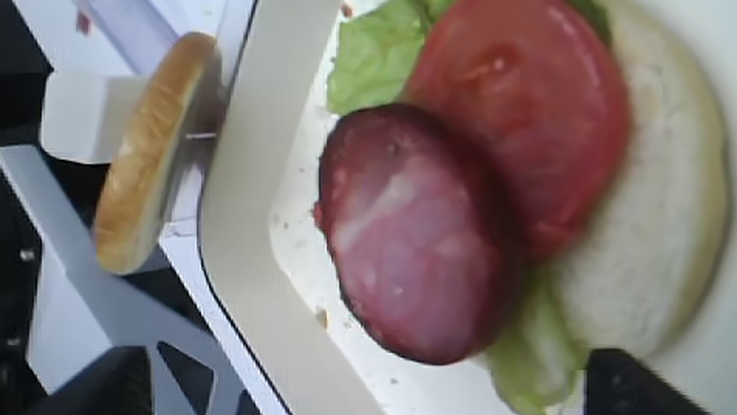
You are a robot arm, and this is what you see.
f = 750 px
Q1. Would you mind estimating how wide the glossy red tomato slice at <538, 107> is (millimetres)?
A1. About 31 millimetres.

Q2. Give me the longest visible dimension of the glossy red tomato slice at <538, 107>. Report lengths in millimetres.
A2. About 49 millimetres.

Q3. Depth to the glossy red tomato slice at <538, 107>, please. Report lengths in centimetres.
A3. About 14.9 centimetres.

